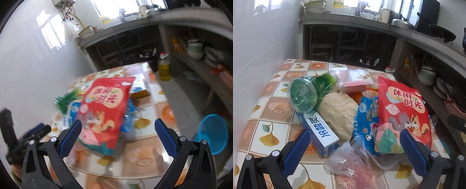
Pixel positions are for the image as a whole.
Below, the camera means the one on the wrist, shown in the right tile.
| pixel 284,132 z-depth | 9 in. |
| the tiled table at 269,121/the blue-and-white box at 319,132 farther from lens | The tiled table. |
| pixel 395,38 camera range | 42 in. |
